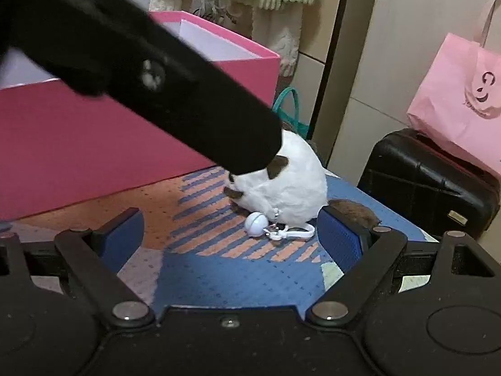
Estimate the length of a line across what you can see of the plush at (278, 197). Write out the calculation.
True size ≈ 7.6 cm
Endpoints: (245, 225), (321, 163)
Size in the image = √((321 − 245)² + (225 − 163)²) = 98 px
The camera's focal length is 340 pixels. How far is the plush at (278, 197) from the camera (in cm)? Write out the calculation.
Distance = focal length × true size ÷ size in the image = 340 × 7.6 ÷ 98 = 26.4 cm
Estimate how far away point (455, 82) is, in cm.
66.1
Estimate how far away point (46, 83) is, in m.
0.19
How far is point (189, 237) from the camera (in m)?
0.24
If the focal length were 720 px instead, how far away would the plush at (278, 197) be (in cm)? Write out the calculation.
Distance = focal length × true size ÷ size in the image = 720 × 7.6 ÷ 98 = 55.8 cm
